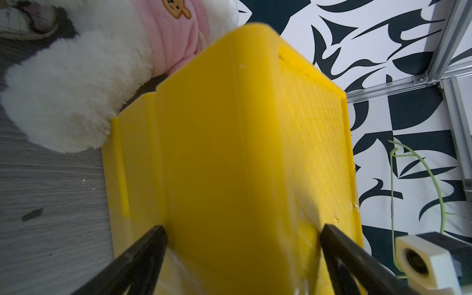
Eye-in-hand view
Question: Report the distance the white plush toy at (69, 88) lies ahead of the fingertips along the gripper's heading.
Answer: ~0.07 metres

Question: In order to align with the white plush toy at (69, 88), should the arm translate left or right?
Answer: left

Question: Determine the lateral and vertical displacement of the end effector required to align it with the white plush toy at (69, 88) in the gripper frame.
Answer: 0.13 metres left, 0.06 metres up

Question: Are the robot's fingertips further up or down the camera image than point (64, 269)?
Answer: up

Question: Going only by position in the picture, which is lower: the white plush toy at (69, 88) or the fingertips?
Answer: the fingertips

